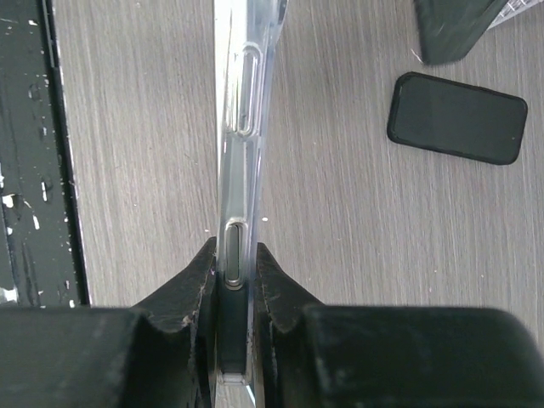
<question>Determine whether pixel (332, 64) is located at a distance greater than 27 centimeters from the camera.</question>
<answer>Yes</answer>
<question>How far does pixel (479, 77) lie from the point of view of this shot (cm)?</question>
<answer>42.4 centimeters</answer>
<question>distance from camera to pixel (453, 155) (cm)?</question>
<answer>41.8 centimeters</answer>
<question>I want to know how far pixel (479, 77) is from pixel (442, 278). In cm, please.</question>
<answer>22.8 centimeters</answer>
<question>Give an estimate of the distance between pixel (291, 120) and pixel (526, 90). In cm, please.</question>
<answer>27.3 centimeters</answer>
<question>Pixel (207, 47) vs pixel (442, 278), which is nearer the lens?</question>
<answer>Pixel (207, 47)</answer>
